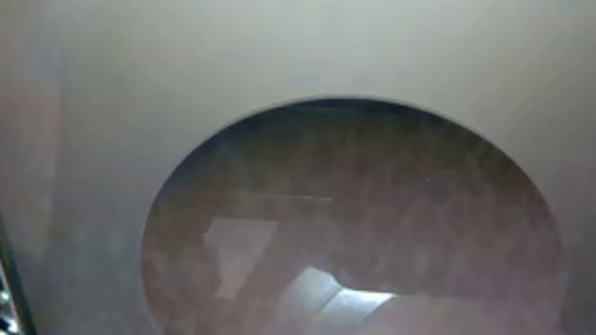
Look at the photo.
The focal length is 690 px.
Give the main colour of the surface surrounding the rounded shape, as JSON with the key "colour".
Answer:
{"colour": "grey"}
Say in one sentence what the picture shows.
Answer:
The picture is a blurry view of a large, dark brownish rounded area with bright reflection-like patches, set against a plain pale surface.
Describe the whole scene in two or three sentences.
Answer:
A pale greyish surface fills most of the view, with a large, dark, rounded shape cut off by the bottom of the photo. The rounded shape looks brownish and glossy, with pale angular patches and a bright highlight towards its lower part. A narrow dark edge with some bright specks shows at the lower left, and the picture is rather blurry.
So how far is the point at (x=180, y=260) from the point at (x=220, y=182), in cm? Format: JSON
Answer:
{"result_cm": 1}
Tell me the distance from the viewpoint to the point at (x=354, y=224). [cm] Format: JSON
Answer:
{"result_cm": 7}
